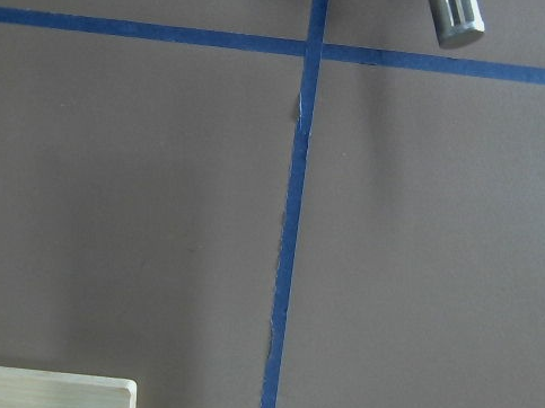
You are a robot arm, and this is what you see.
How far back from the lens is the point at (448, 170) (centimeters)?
34.4

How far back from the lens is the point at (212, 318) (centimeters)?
34.2

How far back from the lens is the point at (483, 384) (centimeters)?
34.7

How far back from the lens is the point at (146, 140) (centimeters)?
34.0

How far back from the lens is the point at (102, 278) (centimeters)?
34.0

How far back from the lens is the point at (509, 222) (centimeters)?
34.6

